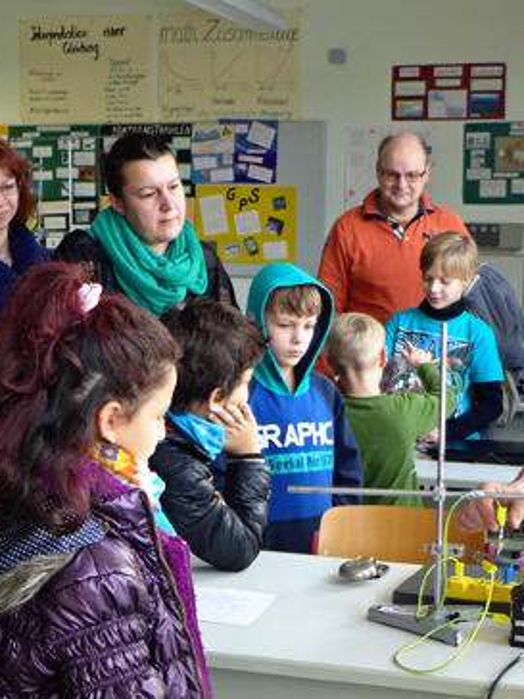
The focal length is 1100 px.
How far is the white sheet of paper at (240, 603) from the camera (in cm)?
188.2
